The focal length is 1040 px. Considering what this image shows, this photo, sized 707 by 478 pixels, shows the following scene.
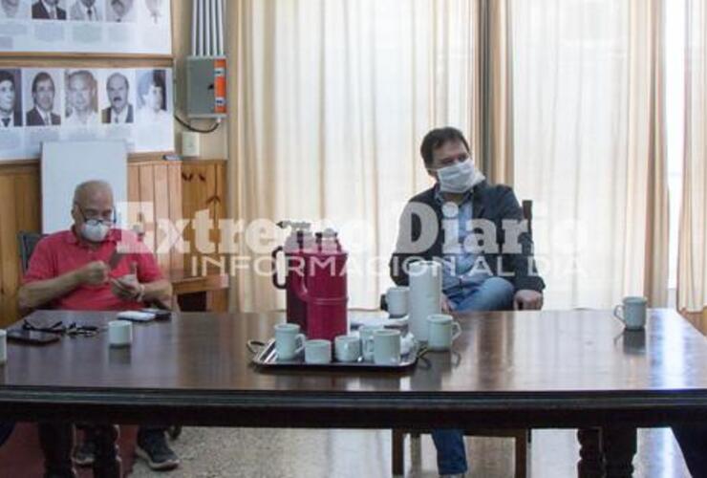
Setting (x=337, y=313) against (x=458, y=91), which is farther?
(x=458, y=91)

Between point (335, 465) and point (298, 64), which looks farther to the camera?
point (298, 64)

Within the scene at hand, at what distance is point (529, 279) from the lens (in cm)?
366

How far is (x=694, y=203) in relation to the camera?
5172 mm

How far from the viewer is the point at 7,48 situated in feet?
14.5

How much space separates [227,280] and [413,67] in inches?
55.8

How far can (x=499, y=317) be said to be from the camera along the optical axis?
9.37 ft

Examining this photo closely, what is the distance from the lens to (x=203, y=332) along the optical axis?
2.72 metres

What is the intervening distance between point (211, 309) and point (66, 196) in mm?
997

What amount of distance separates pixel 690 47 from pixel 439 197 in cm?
197

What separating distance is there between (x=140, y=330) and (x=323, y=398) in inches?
31.6

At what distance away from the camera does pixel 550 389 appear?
6.98 feet

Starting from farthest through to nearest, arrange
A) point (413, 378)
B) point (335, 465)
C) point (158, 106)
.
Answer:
point (158, 106)
point (335, 465)
point (413, 378)

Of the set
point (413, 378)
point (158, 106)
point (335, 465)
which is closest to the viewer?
point (413, 378)

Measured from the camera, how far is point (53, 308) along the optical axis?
367cm

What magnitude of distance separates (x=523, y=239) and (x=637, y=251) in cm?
173

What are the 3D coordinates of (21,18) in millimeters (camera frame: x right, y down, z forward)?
(-1416, -939, 4441)

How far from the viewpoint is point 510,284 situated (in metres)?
3.70

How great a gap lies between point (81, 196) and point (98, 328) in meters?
1.08

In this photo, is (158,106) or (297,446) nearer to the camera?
(297,446)

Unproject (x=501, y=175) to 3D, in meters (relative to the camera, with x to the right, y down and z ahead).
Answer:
(0.74, -0.32, 5.23)

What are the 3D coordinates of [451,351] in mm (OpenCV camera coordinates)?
(231, 265, 2455)

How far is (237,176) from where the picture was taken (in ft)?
17.5
